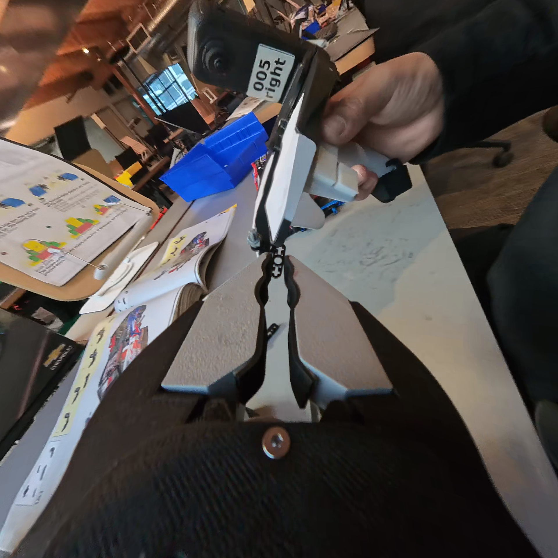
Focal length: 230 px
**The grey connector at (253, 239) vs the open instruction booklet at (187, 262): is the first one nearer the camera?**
yes

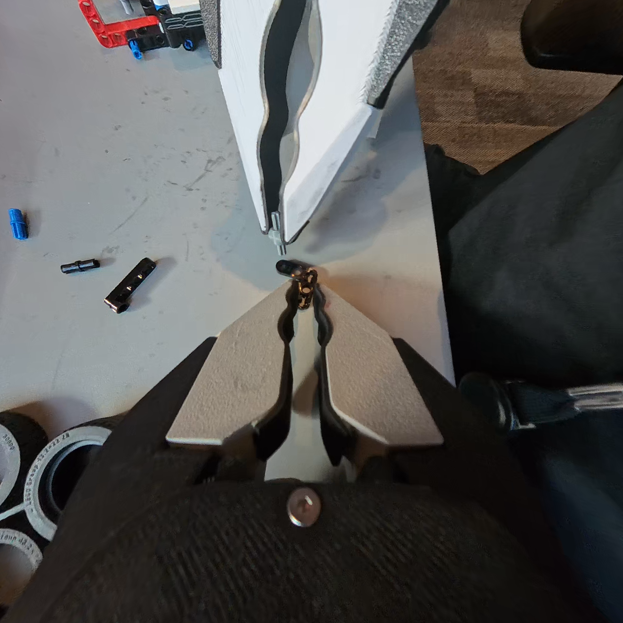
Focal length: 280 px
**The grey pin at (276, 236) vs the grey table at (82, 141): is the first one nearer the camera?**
yes

